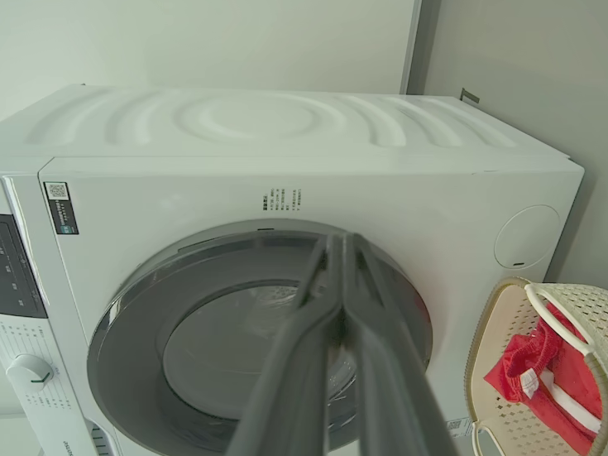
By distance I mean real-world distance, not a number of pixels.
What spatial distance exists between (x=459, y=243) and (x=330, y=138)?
8.87 inches

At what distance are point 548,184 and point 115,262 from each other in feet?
1.766

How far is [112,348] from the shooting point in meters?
0.489

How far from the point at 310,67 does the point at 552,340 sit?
0.781m

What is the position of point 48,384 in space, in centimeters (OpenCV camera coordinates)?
(-34.1, 20.8, 54.8)

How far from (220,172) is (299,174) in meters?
0.089

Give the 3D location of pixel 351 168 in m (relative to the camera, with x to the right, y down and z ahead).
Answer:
(0.055, -0.072, 0.482)

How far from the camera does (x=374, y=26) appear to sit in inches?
37.28

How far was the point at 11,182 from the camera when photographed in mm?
411

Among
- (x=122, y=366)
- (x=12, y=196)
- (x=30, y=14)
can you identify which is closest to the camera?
(x=12, y=196)

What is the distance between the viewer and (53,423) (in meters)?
0.583

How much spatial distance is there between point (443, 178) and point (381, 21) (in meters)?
0.619

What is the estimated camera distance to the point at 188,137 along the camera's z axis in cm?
52.6

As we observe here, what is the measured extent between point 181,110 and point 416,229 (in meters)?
0.387

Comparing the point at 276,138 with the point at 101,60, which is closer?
the point at 276,138

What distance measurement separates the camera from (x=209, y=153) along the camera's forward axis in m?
0.484

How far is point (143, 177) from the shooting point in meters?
0.447

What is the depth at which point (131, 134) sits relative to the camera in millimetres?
525

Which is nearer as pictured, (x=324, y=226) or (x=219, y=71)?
(x=324, y=226)

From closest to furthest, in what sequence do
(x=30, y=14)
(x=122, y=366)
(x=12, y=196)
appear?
(x=12, y=196)
(x=122, y=366)
(x=30, y=14)

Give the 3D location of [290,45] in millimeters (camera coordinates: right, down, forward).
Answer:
(-31, -426, 956)

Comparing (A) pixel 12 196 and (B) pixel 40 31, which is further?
(B) pixel 40 31

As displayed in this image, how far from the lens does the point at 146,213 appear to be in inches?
18.07
